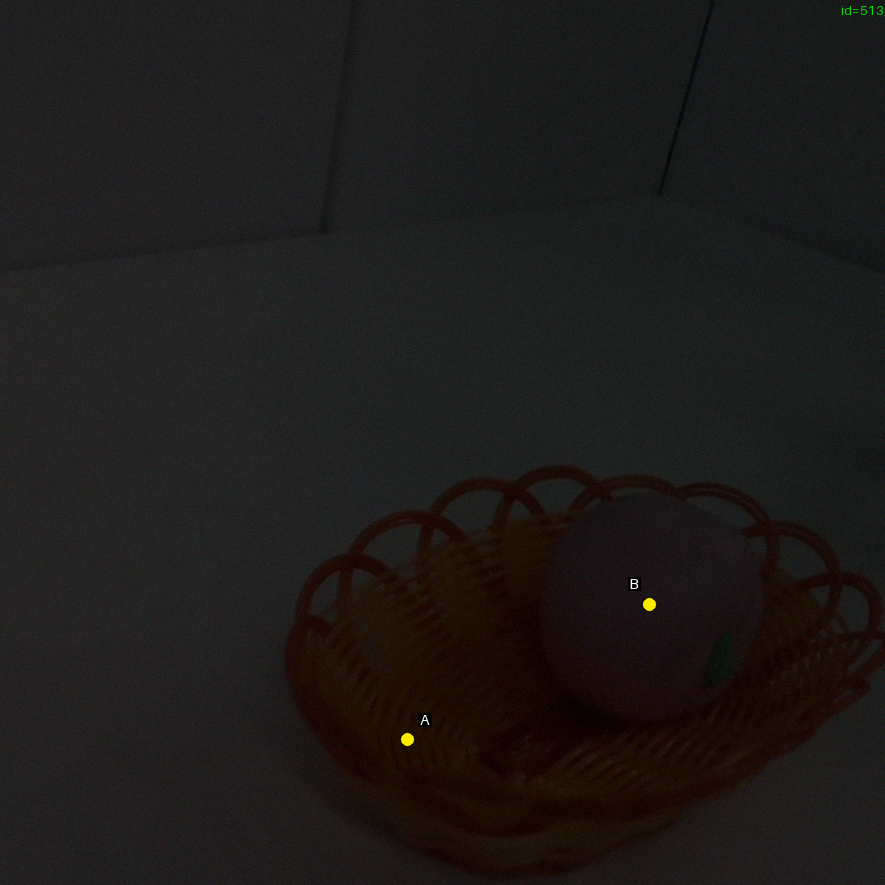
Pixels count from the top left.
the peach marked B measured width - 5.7 centimetres.
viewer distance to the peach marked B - 27.7 centimetres.
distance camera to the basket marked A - 27.3 centimetres.
